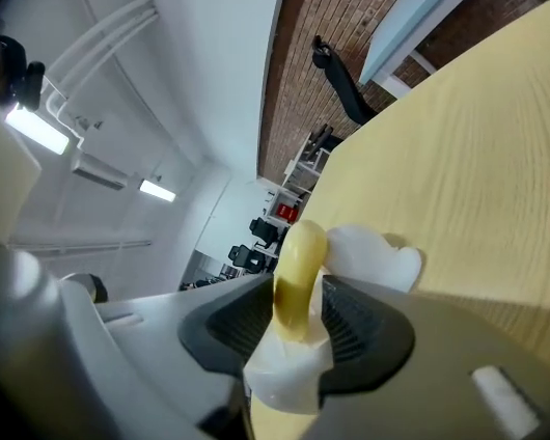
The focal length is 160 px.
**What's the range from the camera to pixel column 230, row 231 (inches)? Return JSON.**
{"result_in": 173.8}

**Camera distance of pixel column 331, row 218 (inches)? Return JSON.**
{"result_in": 11.1}

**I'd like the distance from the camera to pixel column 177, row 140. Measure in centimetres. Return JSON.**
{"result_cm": 287.2}

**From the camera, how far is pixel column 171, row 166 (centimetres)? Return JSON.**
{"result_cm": 318.9}

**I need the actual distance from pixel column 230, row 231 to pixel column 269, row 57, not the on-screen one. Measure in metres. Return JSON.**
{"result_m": 4.049}

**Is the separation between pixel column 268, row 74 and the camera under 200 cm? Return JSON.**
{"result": true}

